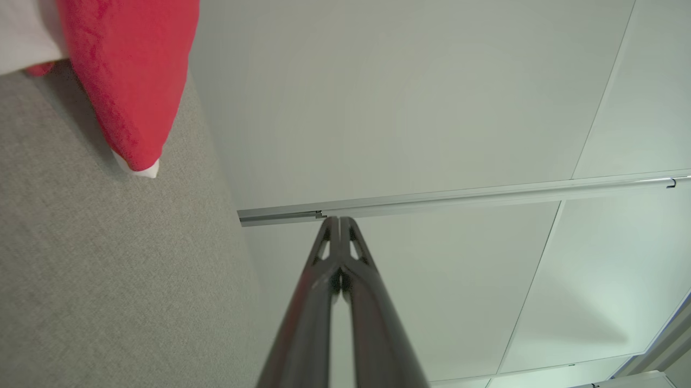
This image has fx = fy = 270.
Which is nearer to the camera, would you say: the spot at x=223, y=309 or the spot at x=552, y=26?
spot at x=223, y=309

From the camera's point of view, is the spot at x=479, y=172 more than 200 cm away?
no

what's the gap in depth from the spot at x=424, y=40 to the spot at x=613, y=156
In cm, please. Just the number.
17.3

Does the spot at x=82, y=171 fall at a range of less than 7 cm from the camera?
no

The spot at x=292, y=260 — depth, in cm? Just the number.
88.8

